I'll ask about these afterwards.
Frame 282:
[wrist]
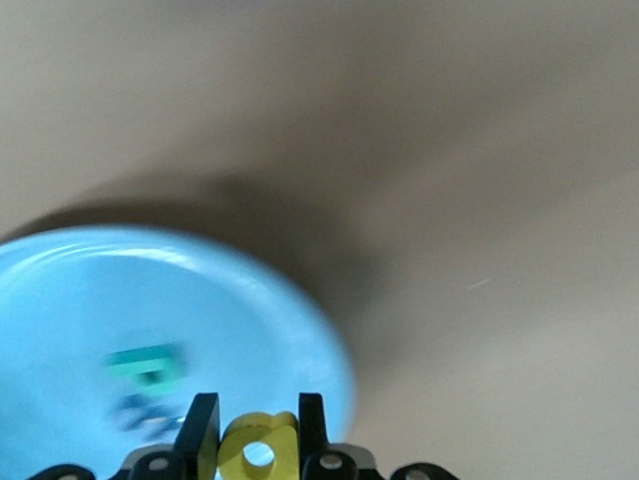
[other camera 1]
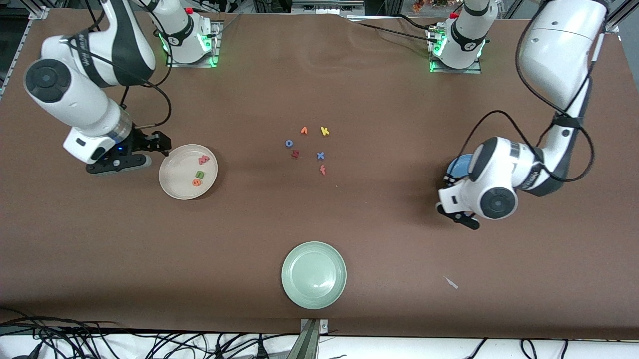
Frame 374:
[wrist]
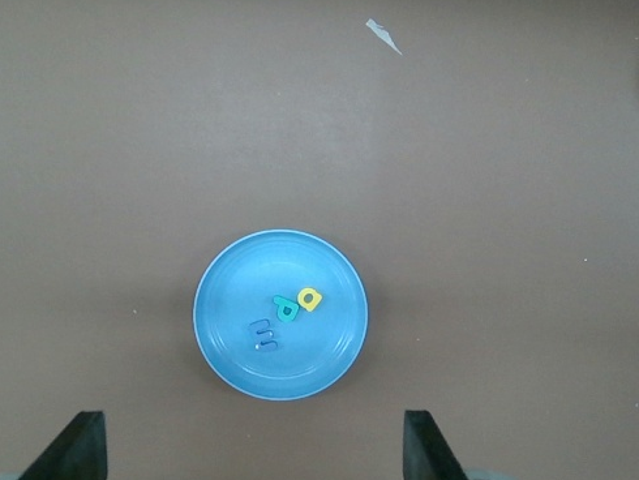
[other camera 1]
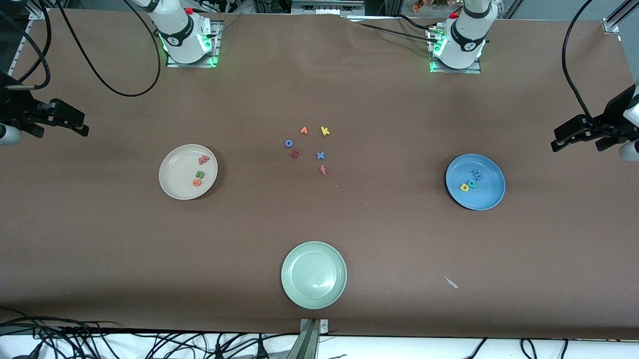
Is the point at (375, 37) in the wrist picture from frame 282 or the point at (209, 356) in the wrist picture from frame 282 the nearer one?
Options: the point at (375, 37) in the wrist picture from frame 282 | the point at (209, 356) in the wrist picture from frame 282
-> the point at (375, 37) in the wrist picture from frame 282
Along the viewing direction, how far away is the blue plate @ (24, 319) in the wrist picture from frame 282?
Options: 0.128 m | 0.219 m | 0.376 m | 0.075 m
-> 0.219 m
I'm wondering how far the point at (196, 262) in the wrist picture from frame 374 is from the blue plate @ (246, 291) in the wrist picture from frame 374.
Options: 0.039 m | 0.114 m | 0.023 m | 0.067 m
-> 0.067 m
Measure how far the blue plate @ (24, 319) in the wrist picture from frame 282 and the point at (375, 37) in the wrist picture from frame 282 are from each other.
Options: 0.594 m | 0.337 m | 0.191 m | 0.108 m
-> 0.191 m
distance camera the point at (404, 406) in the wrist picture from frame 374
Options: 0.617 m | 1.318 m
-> 0.617 m
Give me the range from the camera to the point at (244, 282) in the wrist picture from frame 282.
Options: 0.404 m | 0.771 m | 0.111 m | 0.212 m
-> 0.212 m
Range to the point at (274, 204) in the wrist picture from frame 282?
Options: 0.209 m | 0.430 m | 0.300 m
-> 0.209 m
